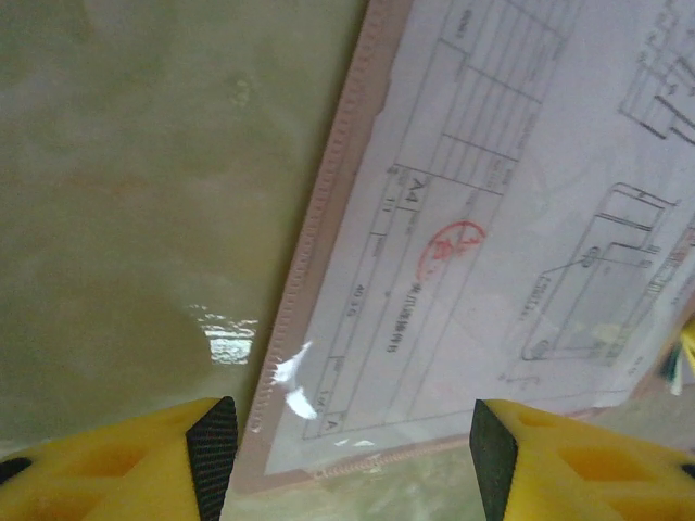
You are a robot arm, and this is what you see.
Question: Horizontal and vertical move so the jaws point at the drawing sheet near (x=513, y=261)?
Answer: 2.0in right and 0.2in up.

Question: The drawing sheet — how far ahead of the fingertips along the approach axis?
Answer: 2.0in.

